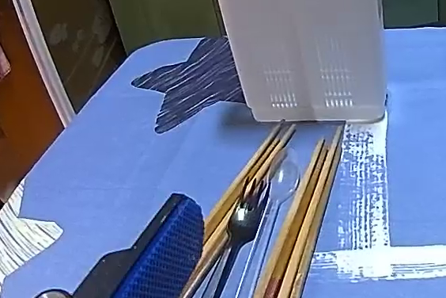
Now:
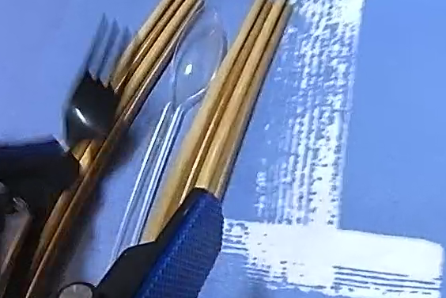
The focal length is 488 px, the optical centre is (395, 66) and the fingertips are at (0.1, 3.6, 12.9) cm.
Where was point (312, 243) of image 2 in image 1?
[376, 256]
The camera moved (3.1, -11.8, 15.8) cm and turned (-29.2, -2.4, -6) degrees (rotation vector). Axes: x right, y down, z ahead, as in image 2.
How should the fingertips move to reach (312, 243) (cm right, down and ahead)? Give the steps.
Same point in image 1: (376, 256)
Lens distortion: noticeable, but triangulation still works here
Without the rotation = (376, 256) rotated by (29.2, 2.4, 6) degrees = (392, -3)
Parallax in y = -3 - 243 = -246 px
Pixels from centre = -3 - 66 = -69 px
Depth = (focal length * move down - pixels from centre * move ahead) / parallax = (488 * (-11.8) - (-69) * 15.8) / (-246) = (-5758.4 - (-1090.2)) / (-246) = -4668.2 / (-246) = 19.0 cm
Right of the camera: about -3.4 cm
Down from the camera: about 7.3 cm
Offset = (right, down, depth) - fingertips = (-3.4, 7.3, 19.0) - (0.1, 3.6, 12.9) = (-3.5, 3.7, 6.1) cm
Between the fingers? no
